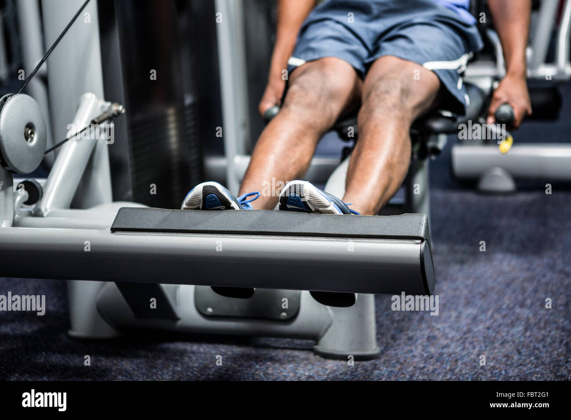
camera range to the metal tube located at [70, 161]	2.24 meters
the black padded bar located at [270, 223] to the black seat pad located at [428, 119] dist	0.76 meters
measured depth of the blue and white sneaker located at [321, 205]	1.79 meters
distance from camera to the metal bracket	2.22 meters
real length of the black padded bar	0.60 meters
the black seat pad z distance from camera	2.38 meters
